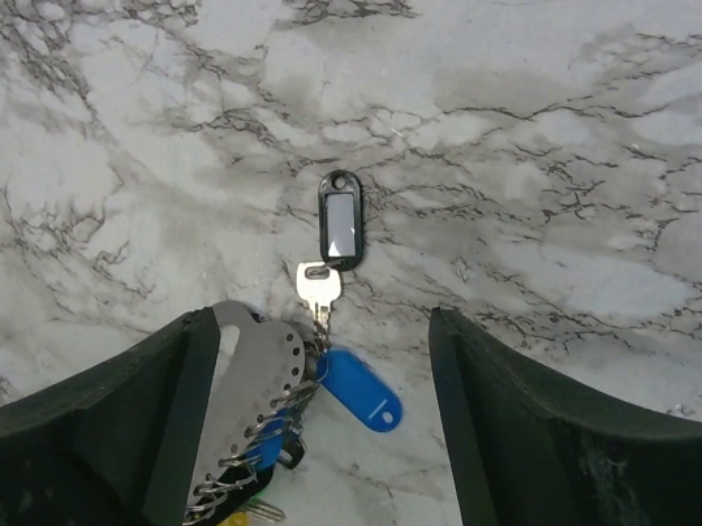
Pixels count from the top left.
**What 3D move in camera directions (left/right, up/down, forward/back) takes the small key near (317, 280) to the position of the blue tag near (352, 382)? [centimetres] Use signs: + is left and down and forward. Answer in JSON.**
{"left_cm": -1.7, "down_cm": 4.8, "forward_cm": -1.1}

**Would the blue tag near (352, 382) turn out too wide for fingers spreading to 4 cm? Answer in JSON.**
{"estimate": false}

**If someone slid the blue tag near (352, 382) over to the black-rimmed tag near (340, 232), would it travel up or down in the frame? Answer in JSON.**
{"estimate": "up"}

